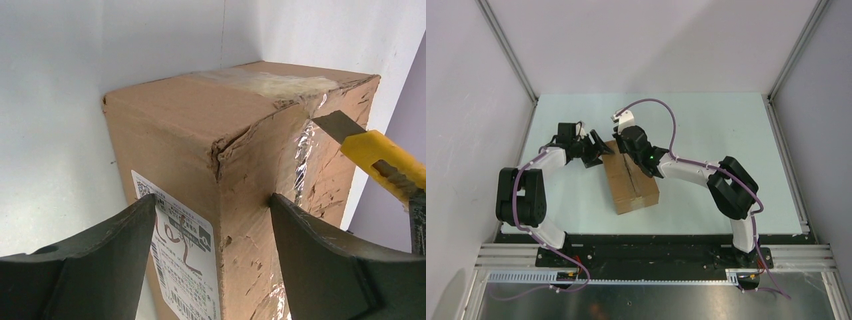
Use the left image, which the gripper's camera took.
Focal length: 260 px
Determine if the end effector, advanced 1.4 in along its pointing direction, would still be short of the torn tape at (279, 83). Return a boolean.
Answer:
true
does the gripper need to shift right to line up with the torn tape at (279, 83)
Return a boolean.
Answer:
true
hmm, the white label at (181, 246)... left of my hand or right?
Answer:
left
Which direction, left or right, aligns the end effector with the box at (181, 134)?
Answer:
left
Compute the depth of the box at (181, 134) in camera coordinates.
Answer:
about 4.2 in
